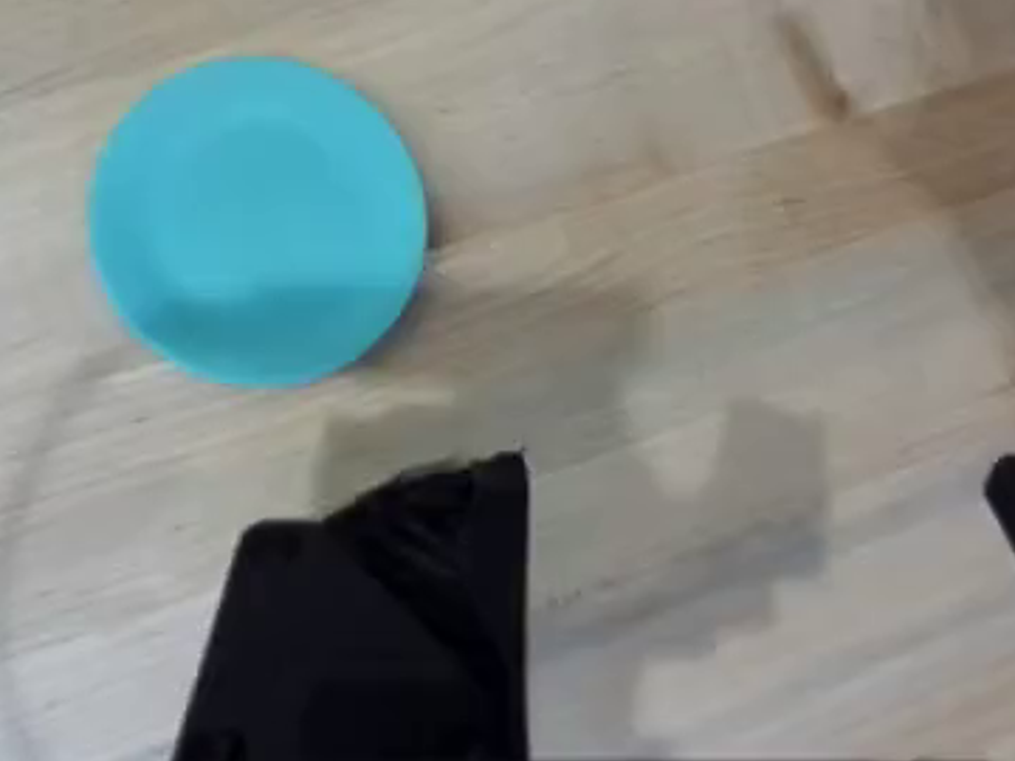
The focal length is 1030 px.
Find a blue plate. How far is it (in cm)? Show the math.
Pixel: (257, 187)
Endpoints: (91, 222), (424, 222)
Size in the image = 424 - 91 = 333 px
Physical size ≈ 11.4 cm
Depth = focal length * physical size / size in the image = 1030 * 11.4 / 333 = 35.3 cm
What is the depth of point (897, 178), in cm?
40.3
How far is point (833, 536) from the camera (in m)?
0.400
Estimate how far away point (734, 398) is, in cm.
39.4
